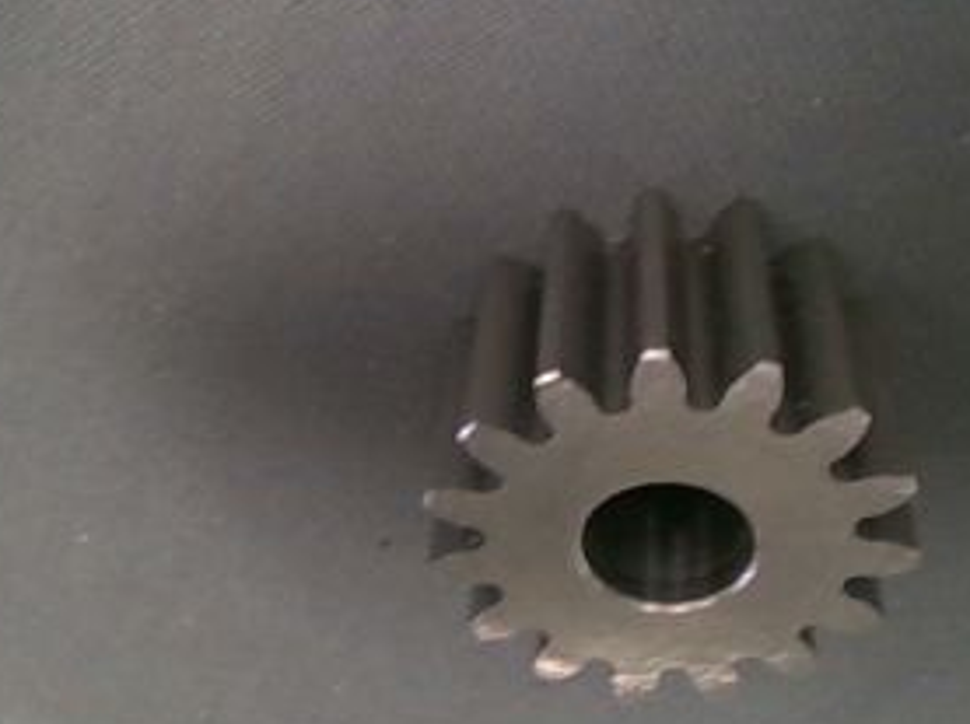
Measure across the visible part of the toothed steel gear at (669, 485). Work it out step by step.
Physical size: about 4.3 cm
Opposite edges: (619, 246), (712, 688)
Size in the image = sqrt((712 - 619)^2 + (688 - 246)^2) = 452 px
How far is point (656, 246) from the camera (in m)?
0.120
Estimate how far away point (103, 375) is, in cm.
14.4
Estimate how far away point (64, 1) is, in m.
0.119
